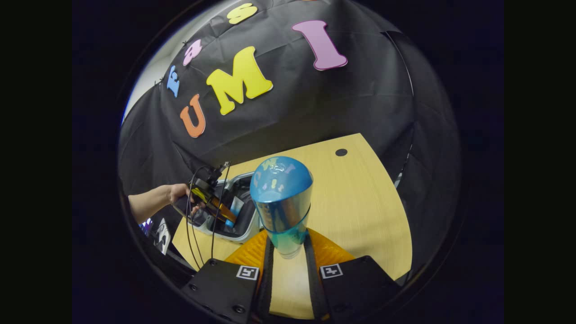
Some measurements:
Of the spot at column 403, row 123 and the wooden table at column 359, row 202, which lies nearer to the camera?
The wooden table at column 359, row 202.

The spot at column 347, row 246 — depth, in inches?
Around 13 inches.

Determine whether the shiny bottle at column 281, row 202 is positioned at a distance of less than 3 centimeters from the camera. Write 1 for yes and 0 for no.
0

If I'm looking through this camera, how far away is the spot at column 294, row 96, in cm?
Around 64 centimeters.

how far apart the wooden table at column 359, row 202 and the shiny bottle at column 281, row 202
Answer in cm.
Around 43 centimeters.

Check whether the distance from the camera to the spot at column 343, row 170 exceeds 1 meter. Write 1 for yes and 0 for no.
0

